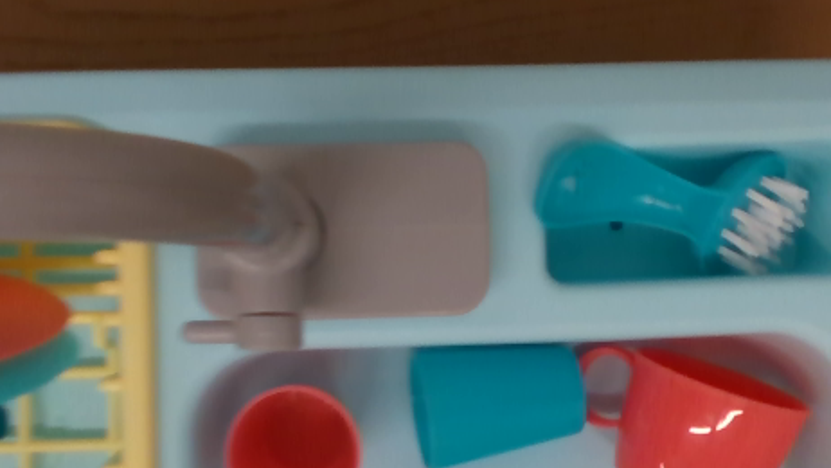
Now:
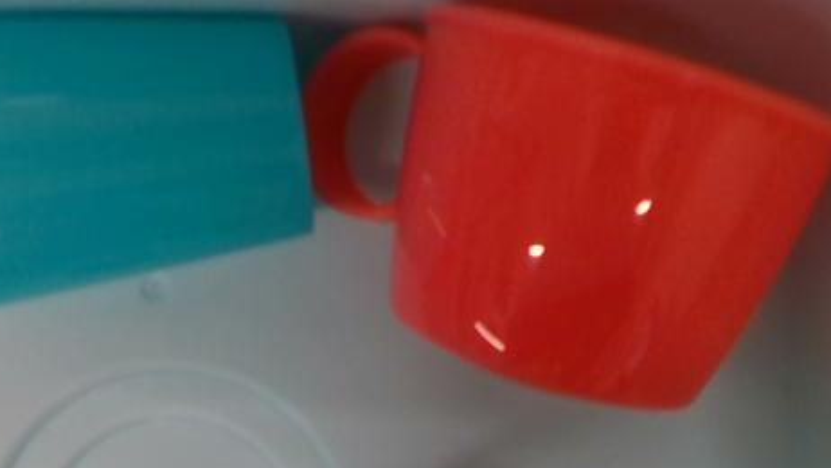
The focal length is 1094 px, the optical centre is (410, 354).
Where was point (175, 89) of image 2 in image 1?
[532, 382]
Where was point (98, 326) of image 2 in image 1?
[467, 467]
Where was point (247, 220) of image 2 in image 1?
[555, 432]
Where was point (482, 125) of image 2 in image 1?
[664, 406]
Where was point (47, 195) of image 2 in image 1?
[483, 427]
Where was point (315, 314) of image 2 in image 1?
[565, 461]
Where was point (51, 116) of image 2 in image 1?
[487, 396]
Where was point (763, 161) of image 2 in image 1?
[775, 426]
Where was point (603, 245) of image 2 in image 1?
[713, 456]
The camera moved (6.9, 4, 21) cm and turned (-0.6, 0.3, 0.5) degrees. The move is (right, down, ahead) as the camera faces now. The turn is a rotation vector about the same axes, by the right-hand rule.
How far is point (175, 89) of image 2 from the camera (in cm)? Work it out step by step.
In image 1: (532, 382)
Lens distortion: small
With the camera's turn undone = (532, 382) rotated by (0.6, -0.3, -0.5) degrees = (526, 369)
Disparity in x = 526 - 175 = 351 px
Pixels from centre = 526 - 410 = 116 px
Depth = (focal length × move right - pixels from centre × move ahead) / disparity = (1094 × 6.9 - 116 × 21) / 351 = (7548.6 - 2436) / 351 = 5112.6 / 351 = 14.6 cm
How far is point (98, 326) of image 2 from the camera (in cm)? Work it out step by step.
In image 1: (467, 467)
Lens distortion: small
With the camera's turn undone = (467, 467) rotated by (0.6, -0.3, -0.5) degrees = (462, 455)
Disparity in x = 462 - 98 = 364 px
Pixels from centre = 462 - 410 = 52 px
Depth = (focal length × move right - pixels from centre × move ahead) / disparity = (1094 × 6.9 - 52 × 21) / 364 = (7548.6 - 1092) / 364 = 6456.6 / 364 = 17.7 cm
